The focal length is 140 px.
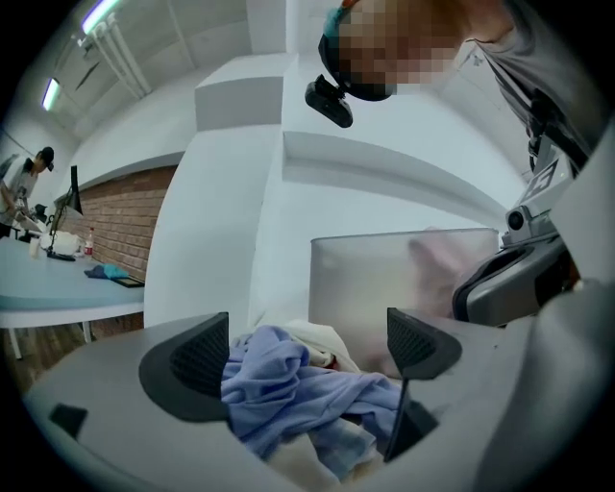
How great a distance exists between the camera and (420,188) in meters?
0.69

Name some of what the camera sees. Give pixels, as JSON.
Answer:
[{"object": "blue garment", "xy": [289, 383]}]

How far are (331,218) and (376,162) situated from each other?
37.6 cm

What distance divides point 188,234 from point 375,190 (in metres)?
0.78

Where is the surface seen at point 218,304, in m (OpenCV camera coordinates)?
(-0.243, 0.161, 0.332)

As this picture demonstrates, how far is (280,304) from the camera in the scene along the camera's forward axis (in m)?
0.52

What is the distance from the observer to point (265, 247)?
46.3 cm

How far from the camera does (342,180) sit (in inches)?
25.38

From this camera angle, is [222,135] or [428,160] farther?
[428,160]

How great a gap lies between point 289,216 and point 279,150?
0.875 ft

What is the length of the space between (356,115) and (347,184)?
0.36 m

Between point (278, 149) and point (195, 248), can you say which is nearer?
point (195, 248)

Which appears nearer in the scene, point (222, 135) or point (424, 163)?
point (222, 135)

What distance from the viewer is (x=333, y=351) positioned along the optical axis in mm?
152

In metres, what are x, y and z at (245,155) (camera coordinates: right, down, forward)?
(-0.223, -0.307, 0.432)

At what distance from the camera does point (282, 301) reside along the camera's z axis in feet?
1.71

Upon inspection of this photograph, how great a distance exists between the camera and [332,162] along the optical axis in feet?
2.17

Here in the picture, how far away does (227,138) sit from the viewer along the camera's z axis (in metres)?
0.45
